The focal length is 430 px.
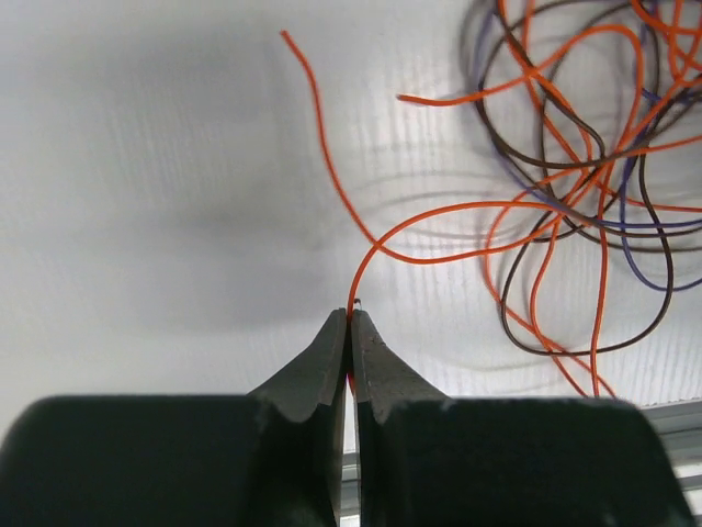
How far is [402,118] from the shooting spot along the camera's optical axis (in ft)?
0.510

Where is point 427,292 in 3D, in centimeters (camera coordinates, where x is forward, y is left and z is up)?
(17.9, -3.1, -0.9)

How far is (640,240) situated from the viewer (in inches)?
7.05

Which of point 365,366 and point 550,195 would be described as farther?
point 550,195

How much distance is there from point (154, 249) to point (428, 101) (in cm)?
11.6

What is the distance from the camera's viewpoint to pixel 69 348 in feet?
0.571

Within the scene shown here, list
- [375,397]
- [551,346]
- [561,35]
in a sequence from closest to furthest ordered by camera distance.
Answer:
[375,397] < [561,35] < [551,346]

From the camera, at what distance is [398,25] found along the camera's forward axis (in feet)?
0.478

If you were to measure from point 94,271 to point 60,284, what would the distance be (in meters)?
0.015

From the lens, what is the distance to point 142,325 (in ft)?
0.568

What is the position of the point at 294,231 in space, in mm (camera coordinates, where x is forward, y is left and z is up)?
(166, 23, 15)

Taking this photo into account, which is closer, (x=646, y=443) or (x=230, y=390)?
(x=646, y=443)

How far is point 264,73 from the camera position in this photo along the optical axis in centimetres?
14.7

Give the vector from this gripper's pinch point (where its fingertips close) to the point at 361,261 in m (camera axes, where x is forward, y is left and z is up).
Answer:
(0.023, -0.005, 0.020)

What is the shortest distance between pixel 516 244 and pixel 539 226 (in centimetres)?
1.2

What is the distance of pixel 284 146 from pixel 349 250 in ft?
0.151

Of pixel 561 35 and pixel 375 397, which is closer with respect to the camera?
pixel 375 397

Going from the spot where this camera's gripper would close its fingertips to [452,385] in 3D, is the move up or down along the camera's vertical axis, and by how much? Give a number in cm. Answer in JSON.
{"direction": "down", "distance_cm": 3.5}

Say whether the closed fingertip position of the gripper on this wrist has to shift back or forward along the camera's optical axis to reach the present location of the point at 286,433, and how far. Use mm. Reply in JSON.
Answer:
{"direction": "back", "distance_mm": 109}

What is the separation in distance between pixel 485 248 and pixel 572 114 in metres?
0.058

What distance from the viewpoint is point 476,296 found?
18.1 cm

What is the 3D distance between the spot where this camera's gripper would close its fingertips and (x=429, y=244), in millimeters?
48

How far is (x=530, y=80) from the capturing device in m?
0.153

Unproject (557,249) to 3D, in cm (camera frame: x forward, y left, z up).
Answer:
(17.7, -8.5, 0.9)

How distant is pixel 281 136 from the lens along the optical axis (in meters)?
0.154

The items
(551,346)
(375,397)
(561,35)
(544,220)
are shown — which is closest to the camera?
(375,397)

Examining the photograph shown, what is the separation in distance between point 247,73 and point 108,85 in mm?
47
